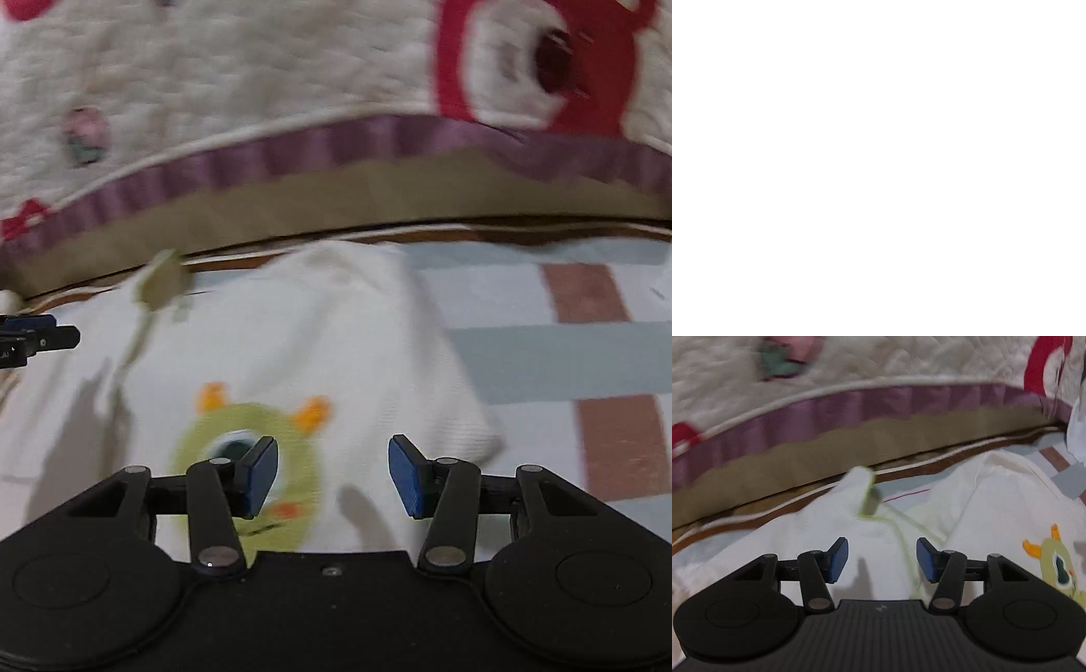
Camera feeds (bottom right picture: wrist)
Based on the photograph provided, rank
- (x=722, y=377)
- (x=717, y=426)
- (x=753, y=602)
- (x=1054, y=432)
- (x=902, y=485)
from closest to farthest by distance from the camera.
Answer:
(x=753, y=602)
(x=722, y=377)
(x=717, y=426)
(x=902, y=485)
(x=1054, y=432)

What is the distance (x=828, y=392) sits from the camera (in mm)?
210

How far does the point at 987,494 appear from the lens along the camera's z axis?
21.7 cm

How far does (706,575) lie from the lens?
0.613 ft

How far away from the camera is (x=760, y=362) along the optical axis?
0.16 meters

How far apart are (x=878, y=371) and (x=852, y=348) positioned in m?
0.04

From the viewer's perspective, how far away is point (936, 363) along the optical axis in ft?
0.70

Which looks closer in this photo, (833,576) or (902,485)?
(833,576)

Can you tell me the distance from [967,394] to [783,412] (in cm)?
24.8

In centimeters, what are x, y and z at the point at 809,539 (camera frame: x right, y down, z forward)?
(-7.0, 3.6, 20.7)

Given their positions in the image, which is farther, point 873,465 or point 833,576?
point 873,465

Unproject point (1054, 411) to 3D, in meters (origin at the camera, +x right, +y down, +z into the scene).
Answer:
(0.400, -0.203, 0.325)

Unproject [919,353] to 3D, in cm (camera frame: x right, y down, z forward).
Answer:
(4.6, -17.3, 19.9)

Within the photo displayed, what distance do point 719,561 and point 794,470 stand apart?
0.523ft

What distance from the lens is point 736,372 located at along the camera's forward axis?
0.497 feet

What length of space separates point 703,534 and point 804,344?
0.926 feet

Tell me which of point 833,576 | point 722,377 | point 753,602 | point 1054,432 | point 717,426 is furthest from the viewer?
point 1054,432

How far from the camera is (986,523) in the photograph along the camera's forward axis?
196 mm

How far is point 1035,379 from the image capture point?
229 millimetres

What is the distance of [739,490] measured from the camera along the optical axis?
0.864 feet

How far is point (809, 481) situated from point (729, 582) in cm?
24.3

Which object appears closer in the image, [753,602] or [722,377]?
[753,602]

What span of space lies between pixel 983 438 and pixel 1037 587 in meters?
0.34
